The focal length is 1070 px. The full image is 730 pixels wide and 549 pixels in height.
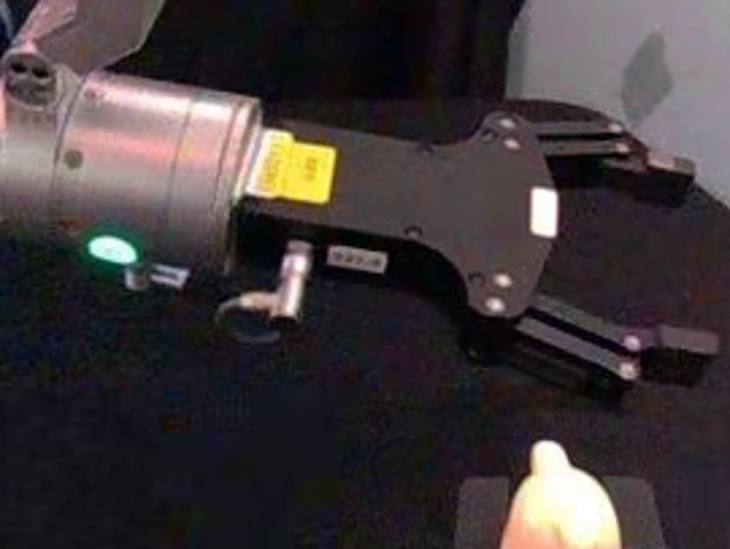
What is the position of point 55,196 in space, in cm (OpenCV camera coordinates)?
(-8.8, -2.3, 32.0)

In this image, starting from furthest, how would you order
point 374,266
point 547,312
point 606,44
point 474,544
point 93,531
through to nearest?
point 606,44, point 93,531, point 374,266, point 547,312, point 474,544

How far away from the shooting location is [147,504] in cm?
40.0

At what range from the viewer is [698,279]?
58.7 centimetres

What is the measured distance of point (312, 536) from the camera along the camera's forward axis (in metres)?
0.389

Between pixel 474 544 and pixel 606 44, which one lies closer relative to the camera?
pixel 474 544

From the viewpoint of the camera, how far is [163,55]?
89.8 cm

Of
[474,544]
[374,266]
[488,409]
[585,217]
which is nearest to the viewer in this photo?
[474,544]

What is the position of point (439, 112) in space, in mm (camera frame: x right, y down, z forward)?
(57, -124, 806)

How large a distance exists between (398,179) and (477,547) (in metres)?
0.200

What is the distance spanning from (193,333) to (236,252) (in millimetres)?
176

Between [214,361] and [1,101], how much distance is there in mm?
196

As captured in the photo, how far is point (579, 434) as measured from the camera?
0.454 metres

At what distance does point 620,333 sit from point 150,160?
5.72 inches

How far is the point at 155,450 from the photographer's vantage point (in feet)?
1.400

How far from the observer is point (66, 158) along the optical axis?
317 millimetres

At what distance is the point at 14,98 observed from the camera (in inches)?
12.21

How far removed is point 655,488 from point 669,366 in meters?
0.130

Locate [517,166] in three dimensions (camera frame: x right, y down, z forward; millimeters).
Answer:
(50, -35, 342)

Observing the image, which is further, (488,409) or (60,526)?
(488,409)

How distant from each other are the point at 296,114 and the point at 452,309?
489 mm

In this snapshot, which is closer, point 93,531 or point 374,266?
point 374,266

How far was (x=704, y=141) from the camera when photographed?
27.80 inches
